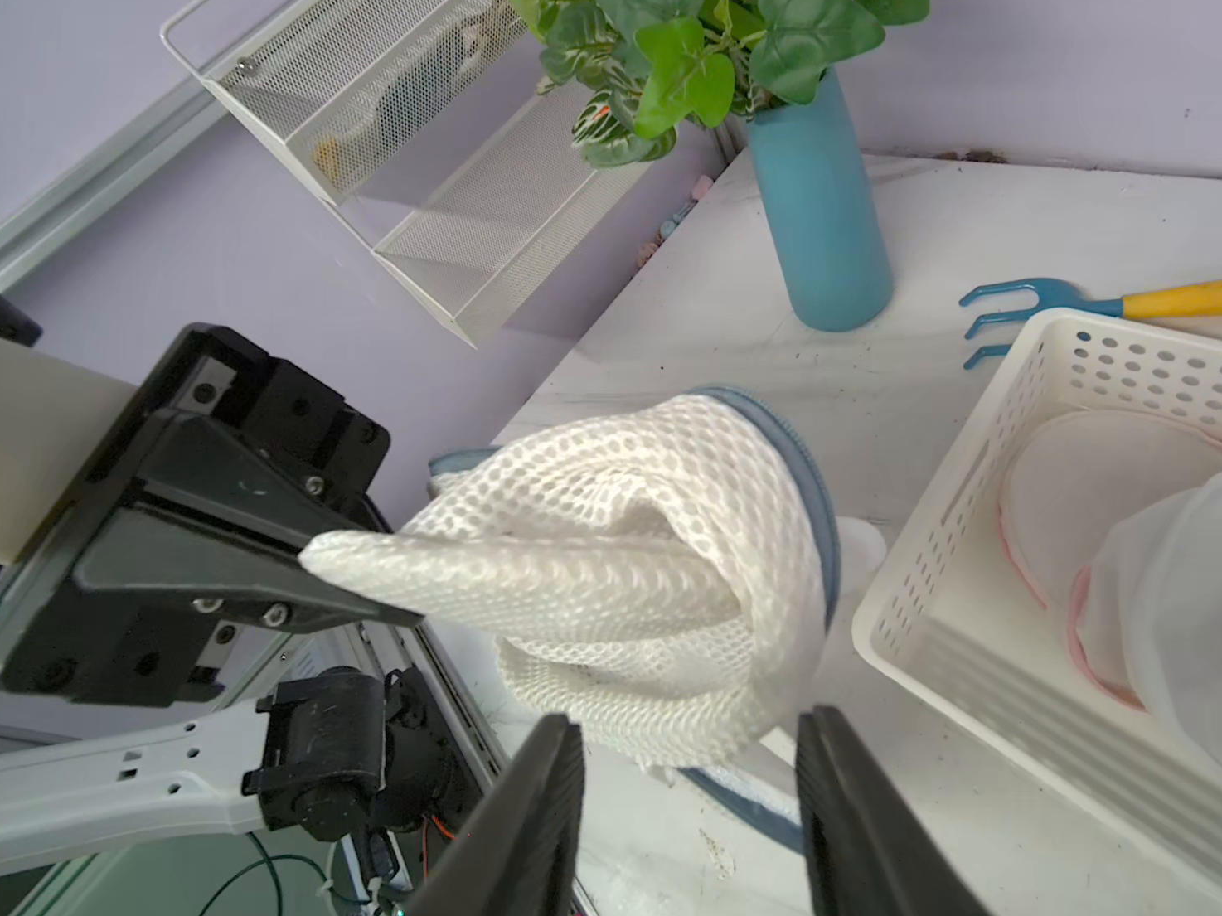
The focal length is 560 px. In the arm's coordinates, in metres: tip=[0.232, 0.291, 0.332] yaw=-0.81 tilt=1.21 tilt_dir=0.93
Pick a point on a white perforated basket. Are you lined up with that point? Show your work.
White perforated basket: at (955, 631)
Going straight down, the gripper lands at: (918, 880)
Offset right in the image ≈ 0.056 m
Offset up in the image ≈ 0.122 m
Image right, in the arm's axes = (cos(yaw), sin(yaw)) = (cos(-0.81), sin(-0.81)) = (0.689, -0.724)
Image up, in the arm's axes = (-sin(yaw), cos(yaw)) = (0.724, 0.689)
Move = offset right * image right + offset up * image up = 0.056 * (0.689, -0.724) + 0.122 * (0.724, 0.689) = (0.127, 0.044) m
Target = tip + move = (0.232, 0.291) + (0.127, 0.044) = (0.359, 0.335) m
Distance to move = sqrt(0.127^2 + 0.044^2) = 0.134 m
Lined up (within 0.02 m)? 0.134 >= 0.02, so no
